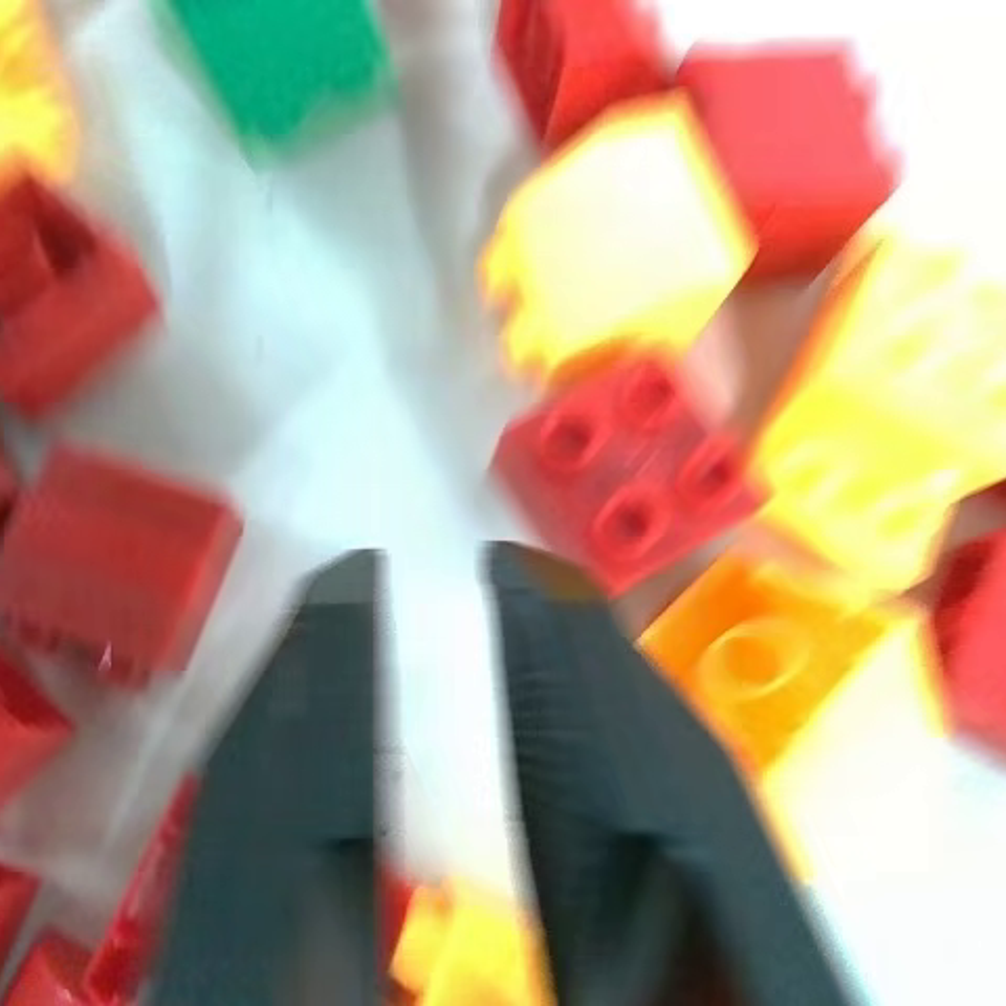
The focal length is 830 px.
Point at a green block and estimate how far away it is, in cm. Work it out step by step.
Pixel: (275, 61)
Edges: (204, 72), (386, 72)
Size in the image = 386 − 204 = 182 px
True size ≈ 3.2 cm
Distance = focal length × true size ÷ size in the image = 830 × 3.2 ÷ 182 = 14.6 cm
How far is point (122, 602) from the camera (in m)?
0.124
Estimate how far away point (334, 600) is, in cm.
8.5
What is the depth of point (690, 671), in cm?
12.2
